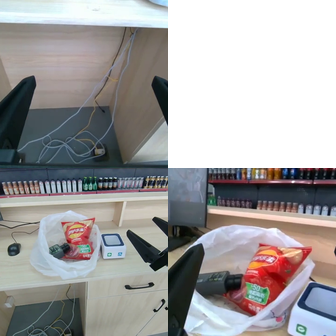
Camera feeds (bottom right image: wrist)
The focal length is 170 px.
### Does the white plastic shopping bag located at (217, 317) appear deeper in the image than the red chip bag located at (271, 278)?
nope

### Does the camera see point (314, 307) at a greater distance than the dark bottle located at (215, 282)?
nope

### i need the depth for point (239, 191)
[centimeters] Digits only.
215.5

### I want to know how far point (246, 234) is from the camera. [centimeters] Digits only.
46.6

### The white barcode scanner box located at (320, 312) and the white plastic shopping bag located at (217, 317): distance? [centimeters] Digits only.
18.3

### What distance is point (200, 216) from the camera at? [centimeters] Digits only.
71.3

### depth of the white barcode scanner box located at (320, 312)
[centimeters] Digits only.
28.4

